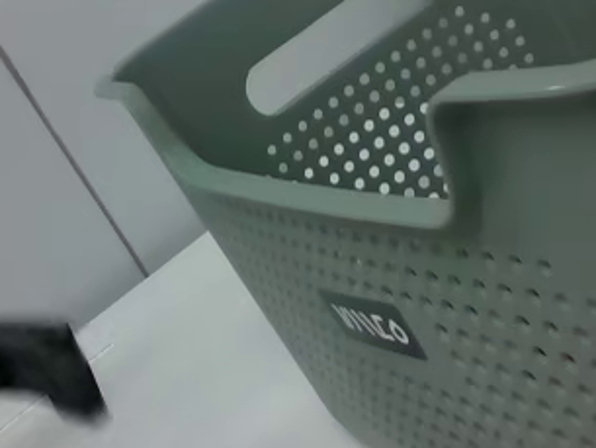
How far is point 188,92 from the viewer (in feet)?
1.740

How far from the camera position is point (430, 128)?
10.48 inches

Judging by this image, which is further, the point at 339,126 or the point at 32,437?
the point at 32,437

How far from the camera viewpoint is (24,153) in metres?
0.862

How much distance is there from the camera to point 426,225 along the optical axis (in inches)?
11.75

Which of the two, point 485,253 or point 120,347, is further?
point 120,347

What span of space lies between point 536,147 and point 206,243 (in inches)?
25.07

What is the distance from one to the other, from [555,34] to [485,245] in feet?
1.054

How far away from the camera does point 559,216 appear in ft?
0.865

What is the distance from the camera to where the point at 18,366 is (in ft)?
1.513

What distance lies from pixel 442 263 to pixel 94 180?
0.604 meters

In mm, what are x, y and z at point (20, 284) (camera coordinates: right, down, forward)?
(-206, 45, 873)

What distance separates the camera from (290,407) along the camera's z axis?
59.9 cm

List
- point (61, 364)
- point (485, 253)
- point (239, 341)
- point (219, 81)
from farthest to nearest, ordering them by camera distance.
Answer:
point (239, 341) > point (219, 81) > point (61, 364) > point (485, 253)

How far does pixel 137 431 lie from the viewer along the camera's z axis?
2.188 feet

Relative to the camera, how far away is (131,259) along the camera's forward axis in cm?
91.4

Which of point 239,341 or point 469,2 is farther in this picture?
point 239,341

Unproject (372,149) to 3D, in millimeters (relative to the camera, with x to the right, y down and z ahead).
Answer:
(36, -36, 576)

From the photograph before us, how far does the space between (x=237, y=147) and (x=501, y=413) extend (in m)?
0.230

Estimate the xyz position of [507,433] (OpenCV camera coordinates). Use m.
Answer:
(0.062, 0.062, 0.360)

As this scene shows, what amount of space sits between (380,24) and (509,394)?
0.666 metres

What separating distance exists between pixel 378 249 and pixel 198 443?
0.990ft

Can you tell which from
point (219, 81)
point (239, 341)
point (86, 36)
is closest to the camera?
point (219, 81)
